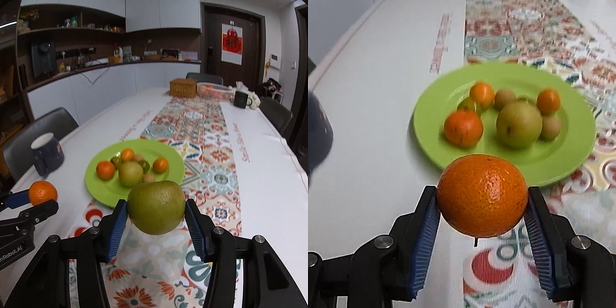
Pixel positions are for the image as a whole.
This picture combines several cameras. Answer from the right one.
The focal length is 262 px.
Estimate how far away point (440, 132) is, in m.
0.296
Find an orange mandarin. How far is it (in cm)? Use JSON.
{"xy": [483, 195], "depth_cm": 10.0}
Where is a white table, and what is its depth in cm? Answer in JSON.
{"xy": [366, 76], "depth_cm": 40.8}
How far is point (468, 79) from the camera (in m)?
0.368
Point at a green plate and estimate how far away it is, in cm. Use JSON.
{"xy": [442, 153], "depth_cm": 26.9}
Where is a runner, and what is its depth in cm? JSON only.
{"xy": [527, 30], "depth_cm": 54.2}
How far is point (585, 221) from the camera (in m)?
0.230
